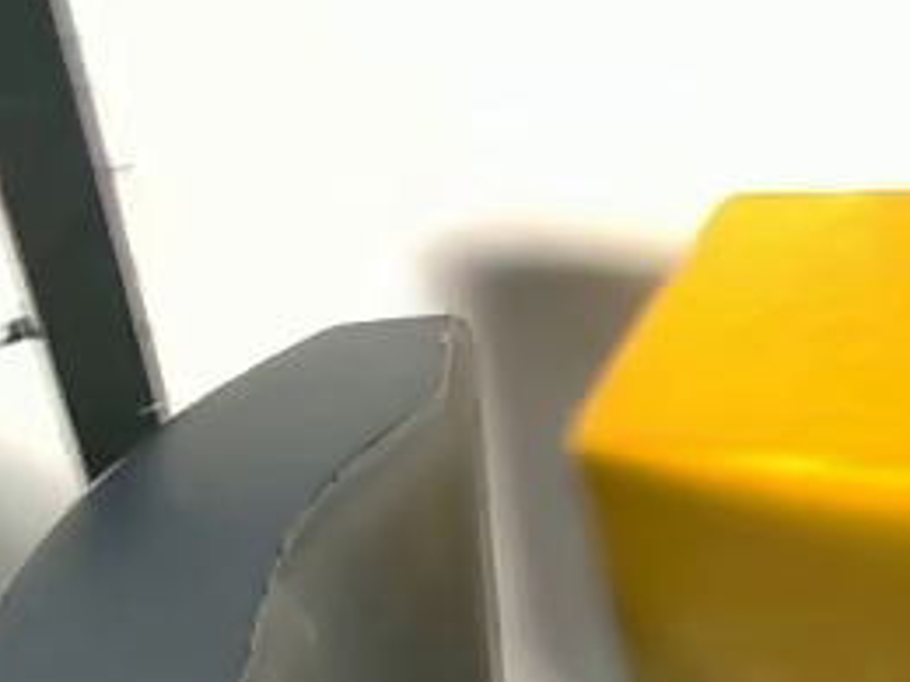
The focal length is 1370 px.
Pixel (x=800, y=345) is 2.6cm above the tabletop.
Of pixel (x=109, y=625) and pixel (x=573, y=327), pixel (x=573, y=327) is lower.
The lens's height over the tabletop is 11.4cm.
